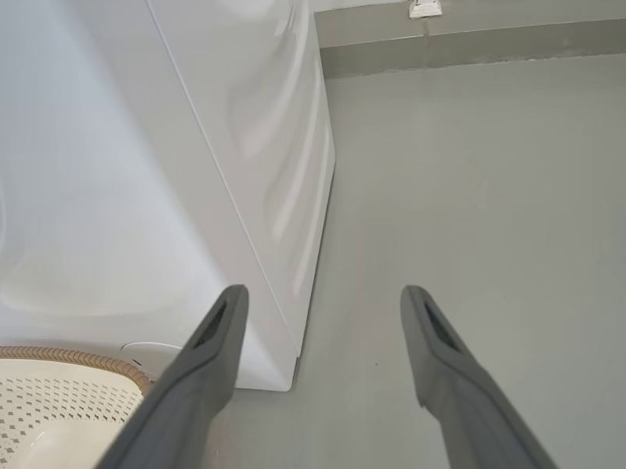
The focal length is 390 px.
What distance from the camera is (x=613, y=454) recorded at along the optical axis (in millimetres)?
355

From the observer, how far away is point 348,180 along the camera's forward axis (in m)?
0.719

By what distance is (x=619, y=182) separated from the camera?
1.993 feet

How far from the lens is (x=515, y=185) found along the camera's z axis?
0.640m

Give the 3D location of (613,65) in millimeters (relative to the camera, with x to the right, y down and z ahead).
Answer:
(656, -371, 850)

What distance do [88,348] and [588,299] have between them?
0.597 m

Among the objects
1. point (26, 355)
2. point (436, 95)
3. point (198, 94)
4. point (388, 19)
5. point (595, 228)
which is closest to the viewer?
point (198, 94)

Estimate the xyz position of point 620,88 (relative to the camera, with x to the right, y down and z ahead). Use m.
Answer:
(0.623, -0.296, 0.785)

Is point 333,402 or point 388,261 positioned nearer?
point 333,402

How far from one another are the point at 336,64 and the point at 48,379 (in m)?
0.897

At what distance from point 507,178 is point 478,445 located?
67.9 cm

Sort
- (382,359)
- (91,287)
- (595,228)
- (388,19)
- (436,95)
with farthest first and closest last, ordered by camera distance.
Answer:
(388,19), (436,95), (595,228), (382,359), (91,287)

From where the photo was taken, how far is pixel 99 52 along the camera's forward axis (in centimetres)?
16.1

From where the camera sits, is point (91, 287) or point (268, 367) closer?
point (91, 287)

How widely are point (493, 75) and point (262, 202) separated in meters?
0.794

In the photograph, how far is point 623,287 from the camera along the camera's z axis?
48.0cm

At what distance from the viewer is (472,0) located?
1.024 metres

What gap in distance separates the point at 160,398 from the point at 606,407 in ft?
1.610

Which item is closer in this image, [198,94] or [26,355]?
[198,94]

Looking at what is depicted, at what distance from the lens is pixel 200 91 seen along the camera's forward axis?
23.4 centimetres

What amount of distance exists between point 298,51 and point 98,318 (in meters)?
0.367

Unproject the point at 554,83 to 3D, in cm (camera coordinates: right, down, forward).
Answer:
(51.4, -32.2, 83.7)

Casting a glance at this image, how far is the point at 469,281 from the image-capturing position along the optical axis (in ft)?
1.723
